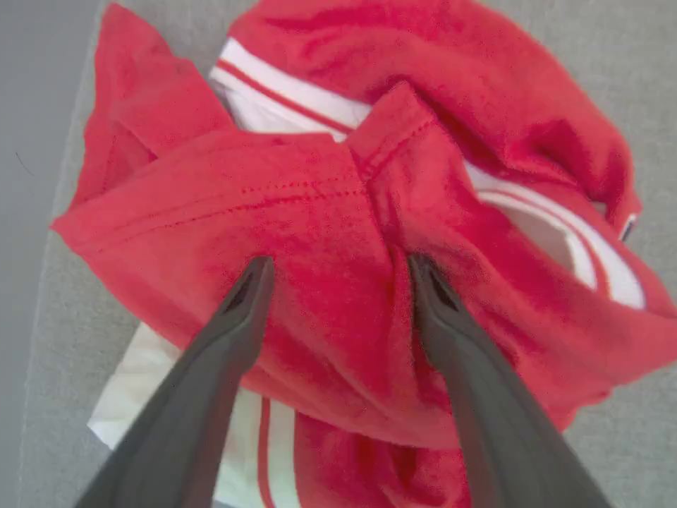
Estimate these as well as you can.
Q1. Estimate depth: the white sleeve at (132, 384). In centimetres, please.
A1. I'd estimate 12.7 centimetres.

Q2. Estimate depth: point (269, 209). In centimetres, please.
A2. I'd estimate 10.4 centimetres.

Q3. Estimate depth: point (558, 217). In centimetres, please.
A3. I'd estimate 9.9 centimetres.

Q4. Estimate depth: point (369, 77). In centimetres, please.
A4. I'd estimate 11.2 centimetres.

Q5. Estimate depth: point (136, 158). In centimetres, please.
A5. I'd estimate 13.1 centimetres.

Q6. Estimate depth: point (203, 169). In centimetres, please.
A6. I'd estimate 10.7 centimetres.

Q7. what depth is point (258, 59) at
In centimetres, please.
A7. The camera is 12.0 centimetres from point (258, 59).

